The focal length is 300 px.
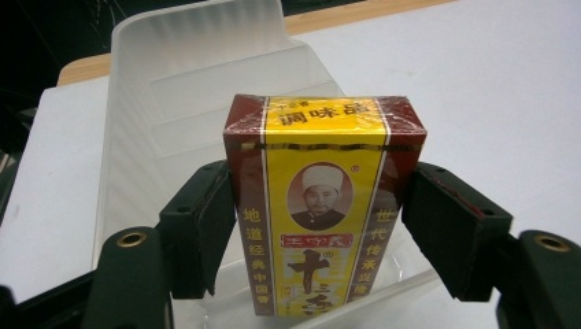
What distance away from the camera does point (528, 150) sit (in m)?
0.242

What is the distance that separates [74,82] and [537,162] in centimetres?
48.8

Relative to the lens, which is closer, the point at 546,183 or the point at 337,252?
the point at 337,252

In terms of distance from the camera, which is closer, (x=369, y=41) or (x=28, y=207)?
(x=28, y=207)

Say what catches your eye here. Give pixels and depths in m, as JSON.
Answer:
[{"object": "container", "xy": [199, 76], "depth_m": 0.226}]

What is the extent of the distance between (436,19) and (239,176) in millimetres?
408

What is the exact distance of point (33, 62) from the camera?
1.055m

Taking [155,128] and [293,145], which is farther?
[155,128]

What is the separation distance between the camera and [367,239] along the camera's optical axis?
0.339 feet

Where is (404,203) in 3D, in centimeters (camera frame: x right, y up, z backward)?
(3.6, -1.2, -9.5)

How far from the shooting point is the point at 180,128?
7.74 inches

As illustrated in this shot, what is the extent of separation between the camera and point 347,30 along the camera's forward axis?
1.228 ft

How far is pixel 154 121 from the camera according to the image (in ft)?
0.702

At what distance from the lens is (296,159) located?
85 mm

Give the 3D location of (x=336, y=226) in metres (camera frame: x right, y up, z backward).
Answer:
(0.015, -0.021, -0.099)

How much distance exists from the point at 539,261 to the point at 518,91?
0.304 metres

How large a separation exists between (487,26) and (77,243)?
482 mm

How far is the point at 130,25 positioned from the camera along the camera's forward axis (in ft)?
0.693
